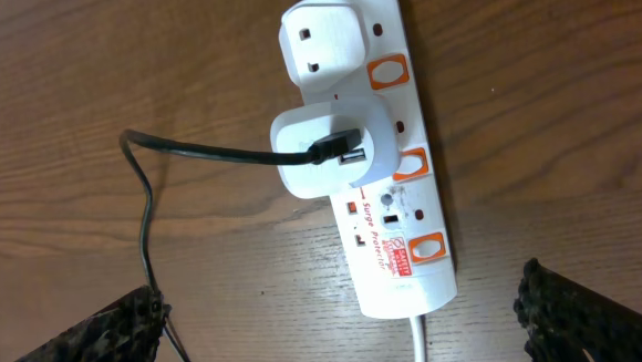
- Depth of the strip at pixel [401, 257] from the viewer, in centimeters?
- About 22.5 centimeters
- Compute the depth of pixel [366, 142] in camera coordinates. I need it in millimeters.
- About 177 millimeters
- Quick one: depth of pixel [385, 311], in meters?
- About 0.239 meters
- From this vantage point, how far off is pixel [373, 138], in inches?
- About 6.9 inches
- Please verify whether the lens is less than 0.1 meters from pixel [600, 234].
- No
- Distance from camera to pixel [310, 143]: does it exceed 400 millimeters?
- No
